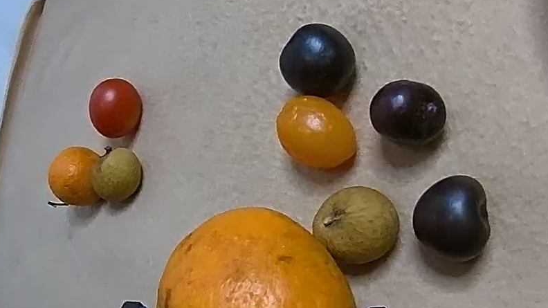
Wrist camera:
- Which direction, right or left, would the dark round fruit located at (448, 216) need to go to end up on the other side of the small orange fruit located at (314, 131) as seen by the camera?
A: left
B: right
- A
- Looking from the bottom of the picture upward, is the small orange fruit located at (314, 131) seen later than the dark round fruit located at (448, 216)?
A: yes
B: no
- A
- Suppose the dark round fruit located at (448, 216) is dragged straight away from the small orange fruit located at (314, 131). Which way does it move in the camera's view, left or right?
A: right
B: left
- A
